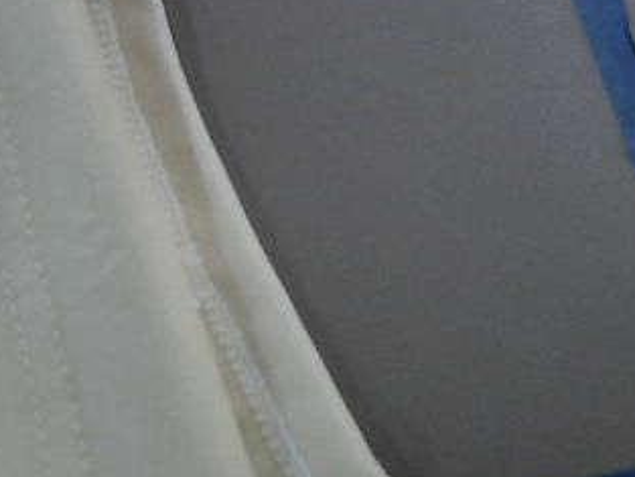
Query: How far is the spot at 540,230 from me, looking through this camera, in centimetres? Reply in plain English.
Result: The spot at 540,230 appears at a camera distance of 17.9 centimetres.
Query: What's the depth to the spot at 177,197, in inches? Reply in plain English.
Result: In camera coordinates, the spot at 177,197 has a depth of 7.4 inches.
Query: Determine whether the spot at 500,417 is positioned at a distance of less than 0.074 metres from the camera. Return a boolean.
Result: False
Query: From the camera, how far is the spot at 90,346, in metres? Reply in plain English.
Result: The spot at 90,346 sits 0.167 metres from the camera.
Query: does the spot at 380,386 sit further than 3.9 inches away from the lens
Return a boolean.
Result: True
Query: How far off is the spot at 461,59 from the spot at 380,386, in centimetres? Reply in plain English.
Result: In the real scene, the spot at 380,386 and the spot at 461,59 are separated by 6.8 centimetres, point to point.
